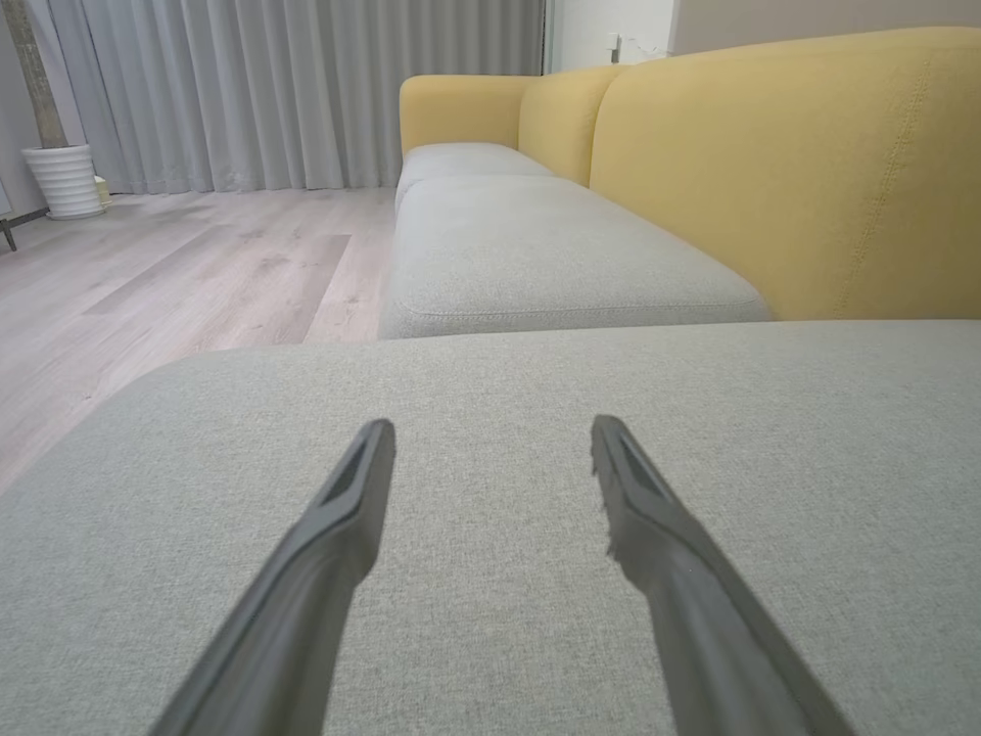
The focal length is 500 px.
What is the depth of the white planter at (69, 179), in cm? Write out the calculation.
Actual span ≈ 28.6 cm
Endpoints: (40, 187), (94, 174)
Span in pixels = √((94 − 40)² + (187 − 174)²) = 56 px
Distance = focal length × actual span / span in pixels = 500 × 28.6 / 56 = 255.4 cm
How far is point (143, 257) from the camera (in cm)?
205.1
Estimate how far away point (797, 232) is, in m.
0.712
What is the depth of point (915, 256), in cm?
62.2
